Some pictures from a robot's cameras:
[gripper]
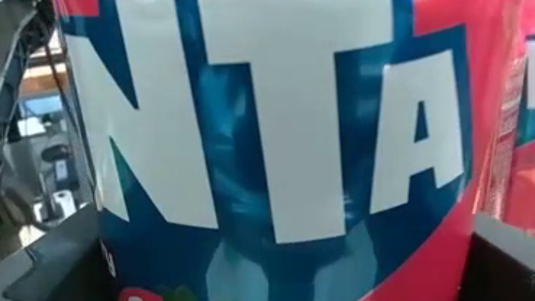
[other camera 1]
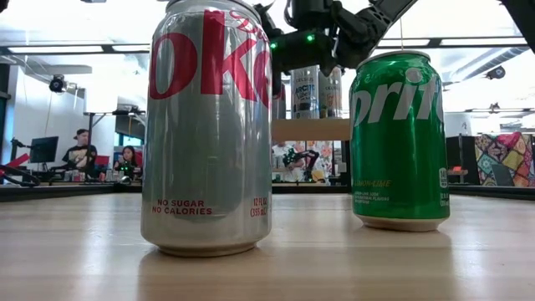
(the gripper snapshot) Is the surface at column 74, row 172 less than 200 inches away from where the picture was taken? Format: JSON {"estimate": true}
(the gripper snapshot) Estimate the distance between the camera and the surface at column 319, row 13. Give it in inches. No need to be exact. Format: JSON {"estimate_in": 2}
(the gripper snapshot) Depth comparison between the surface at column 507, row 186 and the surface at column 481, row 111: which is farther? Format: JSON {"estimate": "surface at column 507, row 186"}
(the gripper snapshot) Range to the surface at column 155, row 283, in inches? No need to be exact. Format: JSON {"estimate_in": 3}
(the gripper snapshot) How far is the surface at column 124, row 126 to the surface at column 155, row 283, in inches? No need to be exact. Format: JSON {"estimate_in": 1}
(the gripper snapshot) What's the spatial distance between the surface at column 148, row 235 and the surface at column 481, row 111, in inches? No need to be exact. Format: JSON {"estimate_in": 2}
